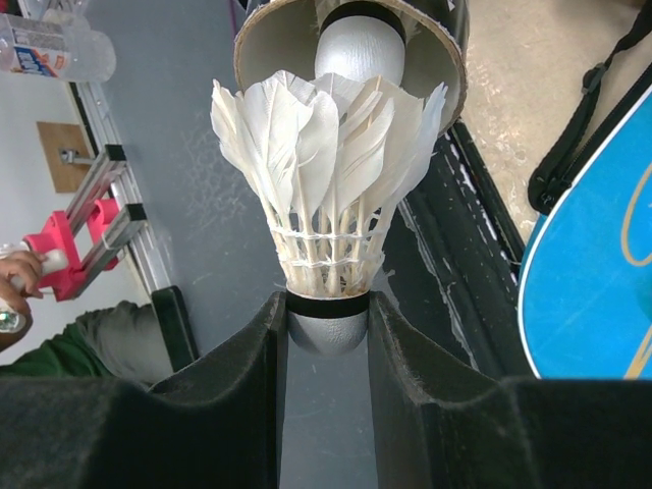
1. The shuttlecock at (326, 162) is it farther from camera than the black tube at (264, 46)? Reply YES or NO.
NO
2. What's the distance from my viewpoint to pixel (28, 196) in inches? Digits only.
95.1
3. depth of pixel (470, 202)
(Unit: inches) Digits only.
13.9
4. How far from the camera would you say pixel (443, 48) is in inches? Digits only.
5.1
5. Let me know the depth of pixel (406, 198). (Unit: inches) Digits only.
15.3
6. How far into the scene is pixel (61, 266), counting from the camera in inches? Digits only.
34.3
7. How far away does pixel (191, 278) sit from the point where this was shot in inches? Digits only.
25.6
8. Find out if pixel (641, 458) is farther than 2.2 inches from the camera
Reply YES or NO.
NO
